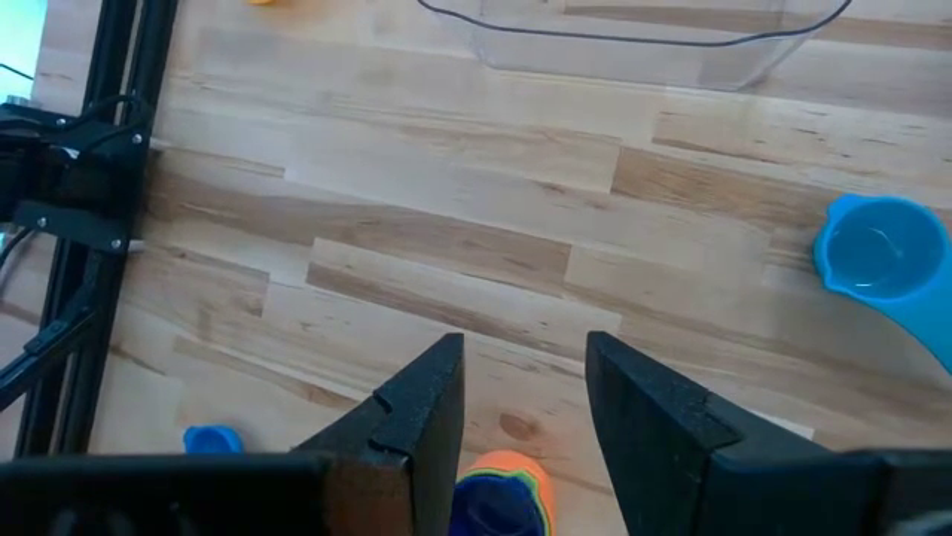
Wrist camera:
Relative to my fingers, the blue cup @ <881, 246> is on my right.
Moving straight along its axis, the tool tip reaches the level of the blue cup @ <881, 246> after 19.8 cm.
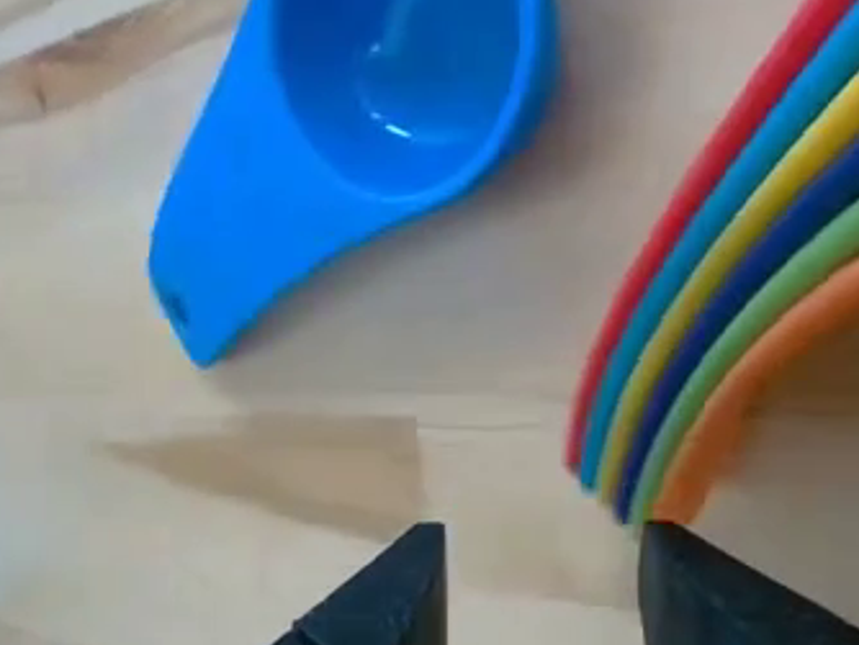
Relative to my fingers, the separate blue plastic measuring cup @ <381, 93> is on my left.
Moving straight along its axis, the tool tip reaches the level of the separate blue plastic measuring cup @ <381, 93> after 5.9 cm.
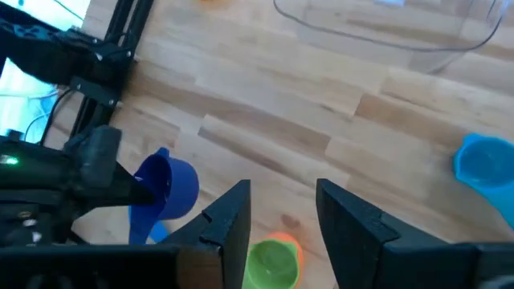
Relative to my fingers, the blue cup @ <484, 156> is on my right.
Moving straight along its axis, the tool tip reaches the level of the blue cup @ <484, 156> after 20.7 cm.
